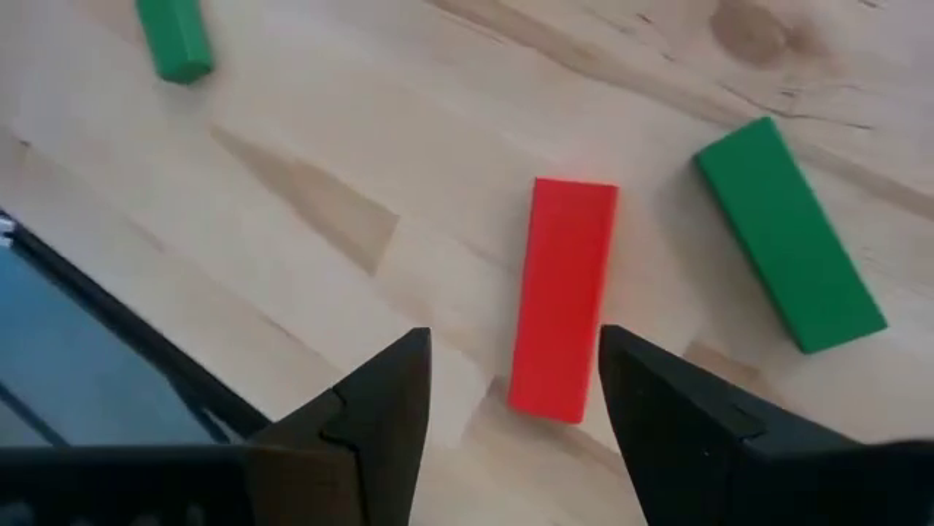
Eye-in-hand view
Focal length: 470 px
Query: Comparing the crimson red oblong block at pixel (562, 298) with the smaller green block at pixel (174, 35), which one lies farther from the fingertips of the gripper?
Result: smaller green block
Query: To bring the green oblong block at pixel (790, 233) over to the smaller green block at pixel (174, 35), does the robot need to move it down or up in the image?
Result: up
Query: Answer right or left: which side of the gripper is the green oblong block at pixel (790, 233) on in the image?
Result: right
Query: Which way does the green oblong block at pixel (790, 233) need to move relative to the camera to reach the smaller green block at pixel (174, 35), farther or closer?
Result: farther
